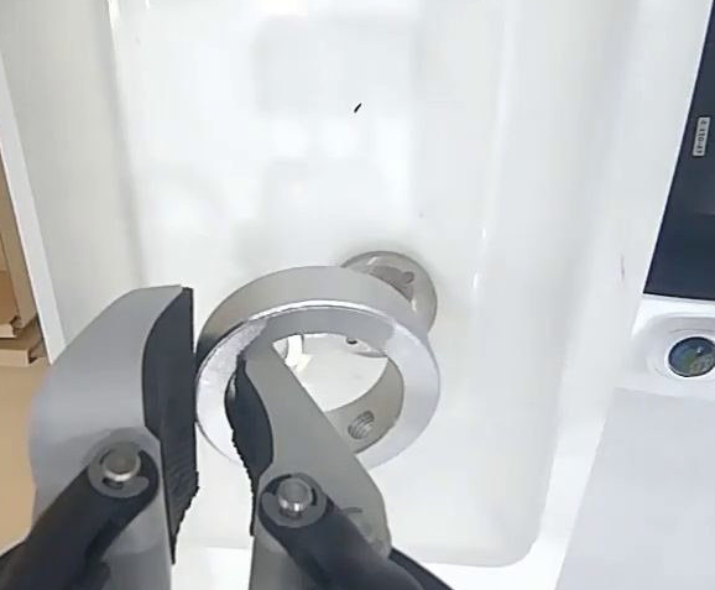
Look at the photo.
Operator: Which would the camera see as farther away: the spot at pixel column 546, row 473 or the spot at pixel column 47, row 560?
Robot: The spot at pixel column 546, row 473 is further away.
Operator: How much distance lies between the spot at pixel column 150, row 484 and the spot at pixel column 572, row 146, point to point?
Robot: My estimate is 26.0 cm.
Operator: dist the spot at pixel column 656, row 324 to the spot at pixel column 406, row 332?
Robot: 64.1 cm
Operator: how far away is the spot at pixel column 572, row 146 from the camera in this shot
Robot: Maybe 29.2 cm.
Operator: Which sits further from the lens, the spot at pixel column 406, row 332 or the spot at pixel column 564, row 465?
Robot: The spot at pixel column 564, row 465 is farther.
Operator: Which is closer: the spot at pixel column 150, row 484, the spot at pixel column 656, row 324?
Robot: I'd say the spot at pixel column 150, row 484.
